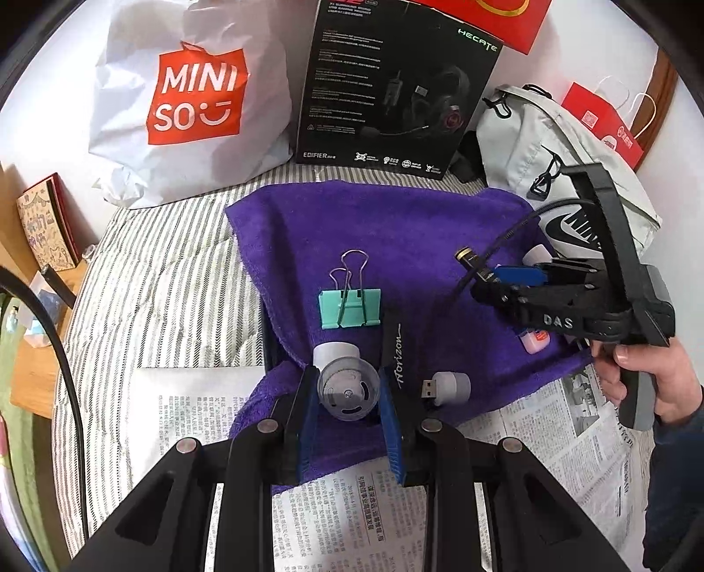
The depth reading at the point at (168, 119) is 14.4 cm.
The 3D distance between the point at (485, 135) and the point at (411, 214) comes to 22.0 cm.
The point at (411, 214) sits 25.9 cm from the camera.
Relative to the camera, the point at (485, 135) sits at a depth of 30.6 cm.
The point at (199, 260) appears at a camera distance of 20.6 cm.
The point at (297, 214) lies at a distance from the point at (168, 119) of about 14.9 cm.
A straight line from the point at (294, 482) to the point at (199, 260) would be 20.1 cm long.
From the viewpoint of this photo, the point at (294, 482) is 6.5 cm away.
